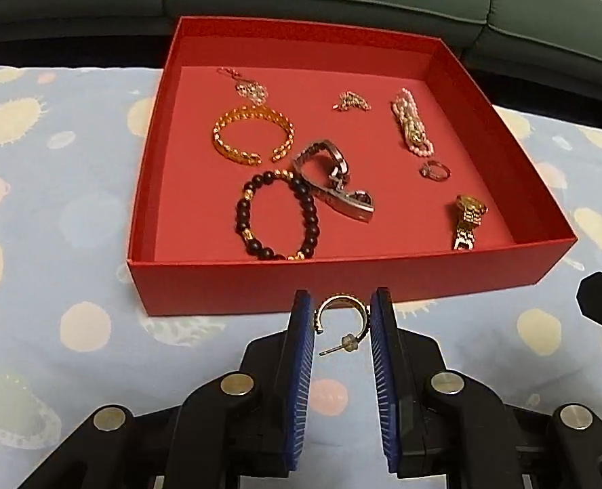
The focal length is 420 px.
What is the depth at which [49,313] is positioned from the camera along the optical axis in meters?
0.193

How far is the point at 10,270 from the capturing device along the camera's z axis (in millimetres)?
202

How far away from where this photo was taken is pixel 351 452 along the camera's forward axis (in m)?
0.176

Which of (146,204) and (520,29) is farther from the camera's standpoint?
(520,29)

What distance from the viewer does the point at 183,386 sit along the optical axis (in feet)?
0.609

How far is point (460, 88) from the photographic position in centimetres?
31.7

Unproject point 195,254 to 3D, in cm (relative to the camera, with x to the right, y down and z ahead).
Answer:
(-5.8, 0.6, 22.8)

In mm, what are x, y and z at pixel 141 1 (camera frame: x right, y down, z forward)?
(-337, -475, 700)

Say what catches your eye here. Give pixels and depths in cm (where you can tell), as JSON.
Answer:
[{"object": "gold bangle", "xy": [250, 137]}, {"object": "gold watch", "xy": [467, 220], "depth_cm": 25.0}, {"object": "gold hoop earring", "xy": [340, 322]}, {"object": "red tray", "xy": [344, 284]}, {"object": "dark bead bracelet", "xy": [277, 215]}, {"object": "silver watch", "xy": [333, 179], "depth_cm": 26.6}]

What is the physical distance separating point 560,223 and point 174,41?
0.950 ft

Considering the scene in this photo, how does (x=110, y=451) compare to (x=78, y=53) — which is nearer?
(x=110, y=451)

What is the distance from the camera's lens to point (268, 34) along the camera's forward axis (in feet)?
1.054

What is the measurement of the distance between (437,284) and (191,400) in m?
0.166

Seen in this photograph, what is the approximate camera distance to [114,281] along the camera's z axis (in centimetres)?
21.2

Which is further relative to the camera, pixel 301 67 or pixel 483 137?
pixel 301 67

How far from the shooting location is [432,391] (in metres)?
0.079

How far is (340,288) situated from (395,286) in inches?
1.18

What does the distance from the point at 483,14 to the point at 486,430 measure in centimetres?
94.1
